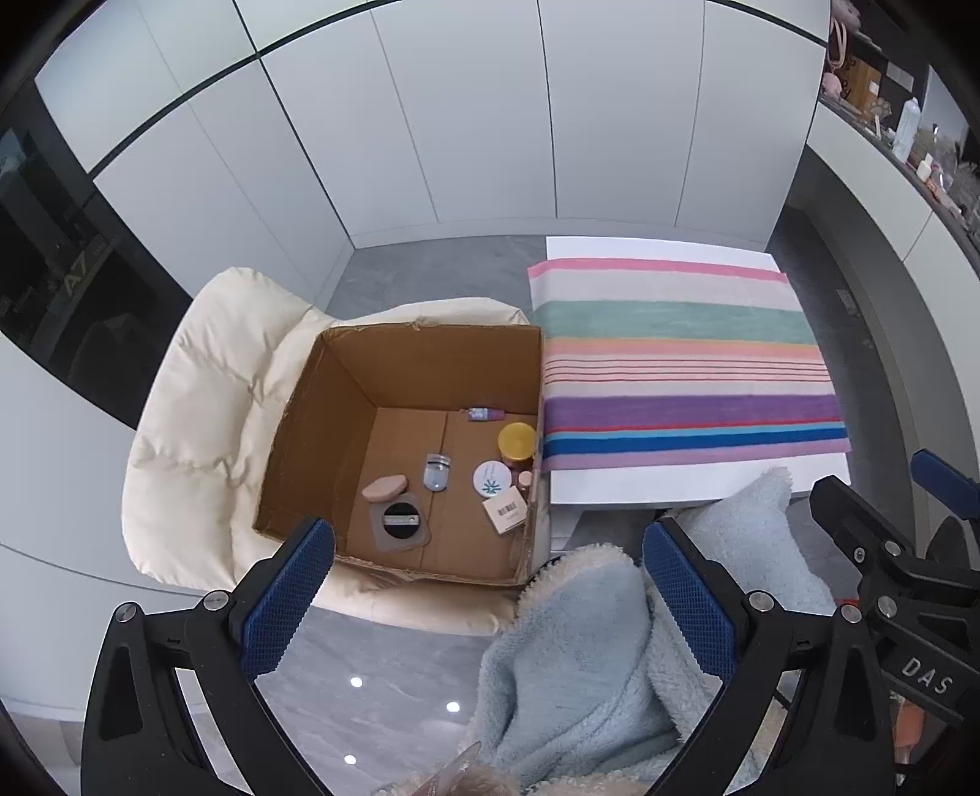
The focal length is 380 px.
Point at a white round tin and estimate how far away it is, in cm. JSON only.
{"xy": [492, 479], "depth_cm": 51.0}
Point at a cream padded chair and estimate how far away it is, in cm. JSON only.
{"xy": [203, 392], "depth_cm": 44.5}
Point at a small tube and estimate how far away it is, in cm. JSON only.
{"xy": [484, 415], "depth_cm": 59.5}
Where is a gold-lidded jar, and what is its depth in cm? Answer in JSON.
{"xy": [516, 443], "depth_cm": 51.6}
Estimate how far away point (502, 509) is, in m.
0.502
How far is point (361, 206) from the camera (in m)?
1.303
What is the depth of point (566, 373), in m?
0.575
